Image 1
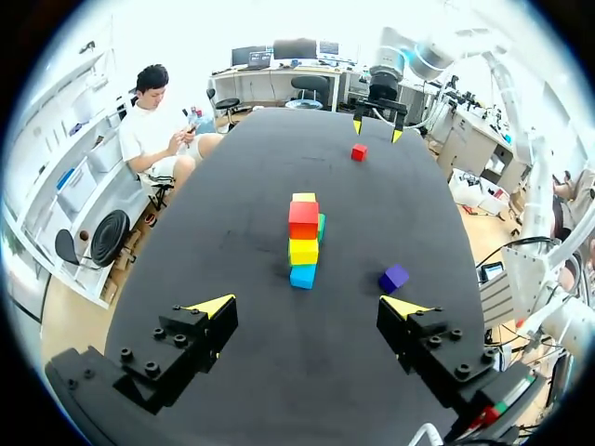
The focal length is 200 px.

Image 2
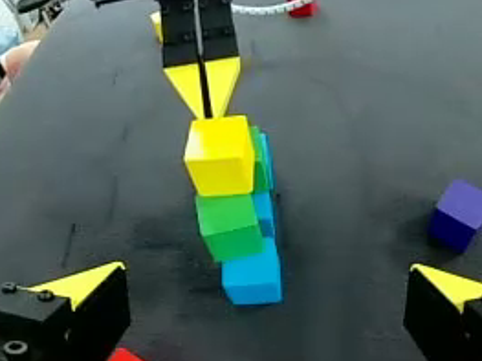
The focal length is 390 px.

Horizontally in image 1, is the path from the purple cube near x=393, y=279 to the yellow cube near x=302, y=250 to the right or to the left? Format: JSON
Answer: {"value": "left"}
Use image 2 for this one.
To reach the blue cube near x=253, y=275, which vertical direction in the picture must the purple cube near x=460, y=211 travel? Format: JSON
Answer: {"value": "down"}
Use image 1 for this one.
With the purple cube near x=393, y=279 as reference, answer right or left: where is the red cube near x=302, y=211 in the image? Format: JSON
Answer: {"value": "left"}
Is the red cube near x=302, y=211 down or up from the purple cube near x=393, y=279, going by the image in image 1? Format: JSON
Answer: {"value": "up"}
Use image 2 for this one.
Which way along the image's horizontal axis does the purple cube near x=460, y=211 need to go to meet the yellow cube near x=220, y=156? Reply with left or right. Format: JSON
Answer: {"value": "left"}
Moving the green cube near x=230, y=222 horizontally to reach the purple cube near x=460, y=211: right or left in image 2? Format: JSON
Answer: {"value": "right"}
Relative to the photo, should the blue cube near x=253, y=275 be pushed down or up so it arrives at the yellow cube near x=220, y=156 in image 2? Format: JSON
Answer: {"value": "up"}
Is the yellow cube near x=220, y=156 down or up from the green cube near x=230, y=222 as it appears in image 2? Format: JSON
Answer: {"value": "up"}
